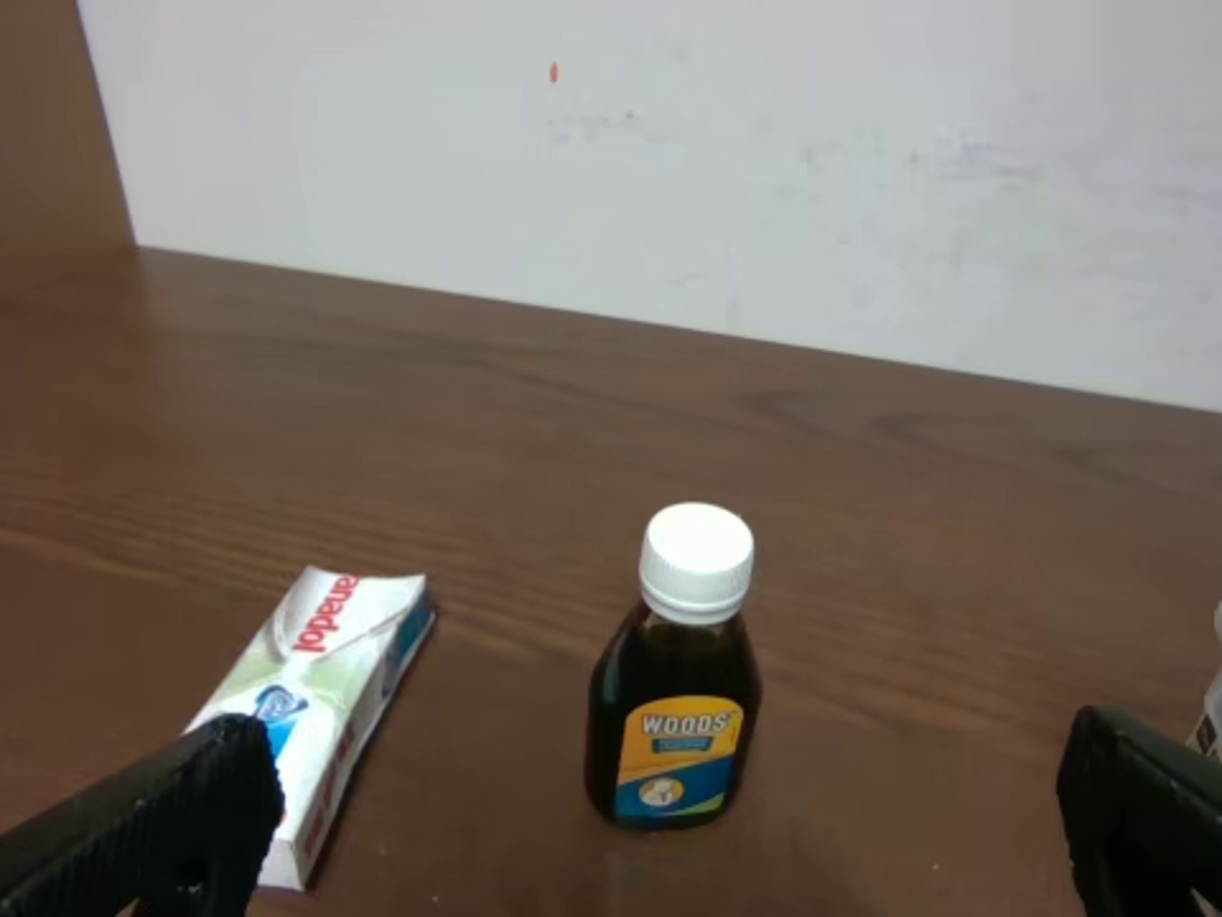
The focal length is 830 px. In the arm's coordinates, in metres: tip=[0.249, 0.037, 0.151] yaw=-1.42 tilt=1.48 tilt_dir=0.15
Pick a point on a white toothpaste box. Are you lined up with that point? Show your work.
White toothpaste box: at (314, 678)
Spot straight below the gripper: below the image
Gap right in the image ≈ -0.097 m
Gap up in the image ≈ 0.128 m
Image right, in the arm's axes = (cos(yaw), sin(yaw)) = (cos(-1.42), sin(-1.42)) = (0.150, -0.989)
Image up, in the arm's axes = (-sin(yaw), cos(yaw)) = (0.989, 0.150)
Move = gap right × image right + gap up × image up = -0.097 × (0.150, -0.989) + 0.128 × (0.989, 0.150) = (0.112, 0.115) m
Target = tip + move = (0.249, 0.037) + (0.112, 0.115) = (0.361, 0.152) m
Length of the move = √(0.112² + 0.115²) = 0.161 m
Lined up (within 0.02 m)? 0.161 ≥ 0.02, so no
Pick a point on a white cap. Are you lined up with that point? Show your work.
White cap: at (698, 536)
Spot straight below the gripper: below the image
Gap right in the image ≈ 0.018 m
Gap up in the image ≈ 0.115 m
Image right, in the arm's axes = (cos(yaw), sin(yaw)) = (cos(-1.42), sin(-1.42)) = (0.150, -0.989)
Image up, in the arm's axes = (-sin(yaw), cos(yaw)) = (0.989, 0.150)
Move = gap right × image right + gap up × image up = 0.018 × (0.150, -0.989) + 0.115 × (0.989, 0.150) = (0.116, -0.001) m
Target = tip + move = (0.249, 0.037) + (0.116, -0.001) = (0.365, 0.036) m
Length of the move = √(0.116² + (-0.001)²) = 0.116 m
Lined up (within 0.02 m)? 0.116 ≥ 0.02, so no
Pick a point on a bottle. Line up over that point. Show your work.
Bottle: at (675, 689)
Spot straight below the gripper: below the image
Gap right in the image ≈ 0.017 m
Gap up in the image ≈ 0.101 m
Image right, in the arm's axes = (cos(yaw), sin(yaw)) = (cos(-1.42), sin(-1.42)) = (0.150, -0.989)
Image up, in the arm's axes = (-sin(yaw), cos(yaw)) = (0.989, 0.150)
Move = gap right × image right + gap up × image up = 0.017 × (0.150, -0.989) + 0.101 × (0.989, 0.150) = (0.102, -0.002) m
Target = tip + move = (0.249, 0.037) + (0.102, -0.002) = (0.351, 0.035) m
Length of the move = √(0.102² + (-0.002)²) = 0.102 m
Lined up before the move (within 0.02 m)? 0.102 ≥ 0.02, so no
